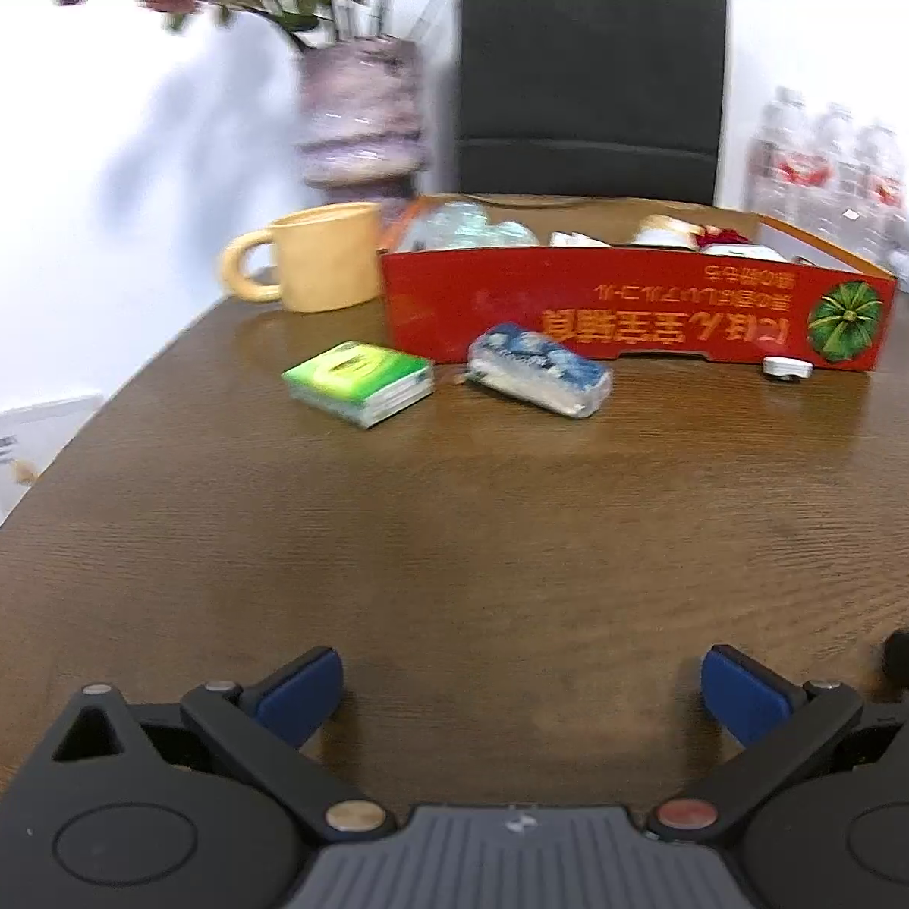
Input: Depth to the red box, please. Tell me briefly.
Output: Its depth is about 30.1 centimetres.
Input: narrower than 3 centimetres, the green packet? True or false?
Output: false
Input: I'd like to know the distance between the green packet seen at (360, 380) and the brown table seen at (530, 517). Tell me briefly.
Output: Straight line: 11.6 centimetres.
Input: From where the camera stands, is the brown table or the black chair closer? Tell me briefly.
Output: Closer: the brown table
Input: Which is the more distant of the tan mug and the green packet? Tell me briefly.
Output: The tan mug is deeper.
